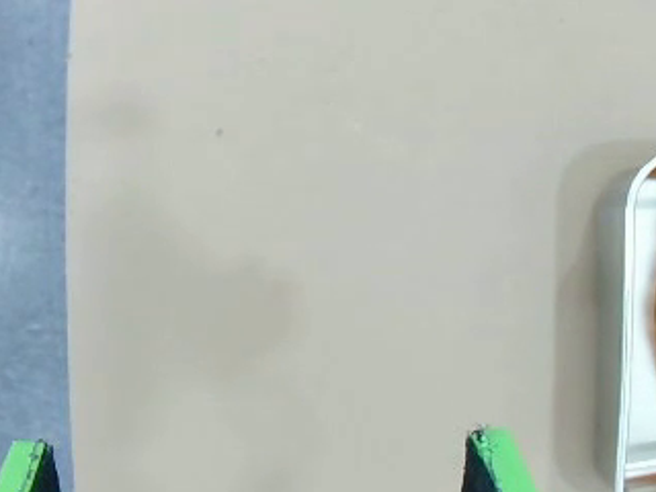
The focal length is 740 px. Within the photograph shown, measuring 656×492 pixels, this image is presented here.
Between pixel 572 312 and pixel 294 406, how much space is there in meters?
0.15

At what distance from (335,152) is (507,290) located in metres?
0.11

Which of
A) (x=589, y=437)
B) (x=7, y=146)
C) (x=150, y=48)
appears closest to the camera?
(x=150, y=48)

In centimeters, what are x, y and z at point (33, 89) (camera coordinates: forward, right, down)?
(116.3, -49.1, -26.5)

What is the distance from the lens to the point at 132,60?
0.35 metres

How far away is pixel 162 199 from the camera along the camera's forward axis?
1.165 feet

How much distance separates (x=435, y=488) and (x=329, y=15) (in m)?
0.25

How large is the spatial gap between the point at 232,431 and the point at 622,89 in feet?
0.88

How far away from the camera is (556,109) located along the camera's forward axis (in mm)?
361

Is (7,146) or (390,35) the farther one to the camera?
(7,146)

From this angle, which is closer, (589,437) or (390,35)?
(390,35)

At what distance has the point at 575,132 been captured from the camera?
363 millimetres

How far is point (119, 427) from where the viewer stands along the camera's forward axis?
14.37 inches

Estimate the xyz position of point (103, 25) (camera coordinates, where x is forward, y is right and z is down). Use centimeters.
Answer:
(34.5, -11.0, -10.9)

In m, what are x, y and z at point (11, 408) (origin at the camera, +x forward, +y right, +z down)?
(1.213, -0.558, 0.288)

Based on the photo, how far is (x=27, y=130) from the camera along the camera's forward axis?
1.17m

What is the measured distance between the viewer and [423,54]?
35.5cm

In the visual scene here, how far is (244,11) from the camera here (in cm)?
34.9

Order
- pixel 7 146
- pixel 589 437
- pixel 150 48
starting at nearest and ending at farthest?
1. pixel 150 48
2. pixel 589 437
3. pixel 7 146

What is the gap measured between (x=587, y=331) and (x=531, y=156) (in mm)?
96

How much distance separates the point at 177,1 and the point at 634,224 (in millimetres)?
257

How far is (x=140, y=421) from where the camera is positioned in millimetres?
365

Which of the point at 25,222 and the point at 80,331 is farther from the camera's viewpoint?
the point at 25,222
